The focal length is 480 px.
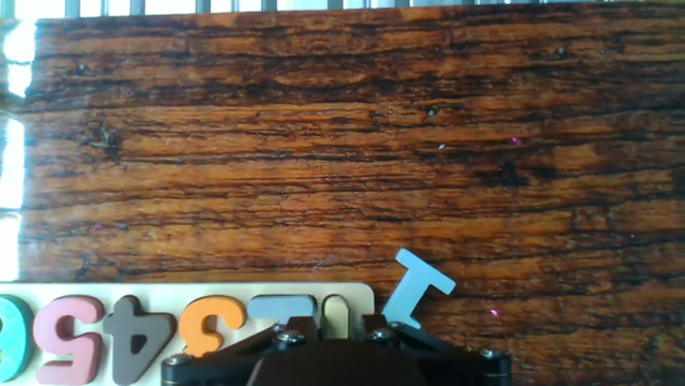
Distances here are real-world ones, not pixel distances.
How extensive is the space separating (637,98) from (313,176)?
0.19 m

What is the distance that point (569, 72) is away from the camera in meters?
0.28

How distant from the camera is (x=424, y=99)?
27.9cm

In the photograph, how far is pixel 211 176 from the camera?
0.911ft

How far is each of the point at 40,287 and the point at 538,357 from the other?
27.6cm

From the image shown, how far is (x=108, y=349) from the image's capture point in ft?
0.86

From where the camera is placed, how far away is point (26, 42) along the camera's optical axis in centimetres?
28.6

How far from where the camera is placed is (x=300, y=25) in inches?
11.18

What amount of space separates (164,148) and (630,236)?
0.27m

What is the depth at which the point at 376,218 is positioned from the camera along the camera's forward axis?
0.897 ft

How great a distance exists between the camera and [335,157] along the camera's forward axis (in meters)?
0.28

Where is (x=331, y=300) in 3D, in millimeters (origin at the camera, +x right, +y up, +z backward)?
(-8, -60, -260)

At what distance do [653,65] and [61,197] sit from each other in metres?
0.35

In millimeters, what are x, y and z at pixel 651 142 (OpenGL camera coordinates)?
(173, 26, -274)

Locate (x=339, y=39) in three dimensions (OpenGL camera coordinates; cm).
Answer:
(-0.4, 8.7, -28.3)

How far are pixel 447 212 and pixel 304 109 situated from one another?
0.332ft

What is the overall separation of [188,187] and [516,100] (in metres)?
0.19

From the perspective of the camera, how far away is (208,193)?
10.89 inches
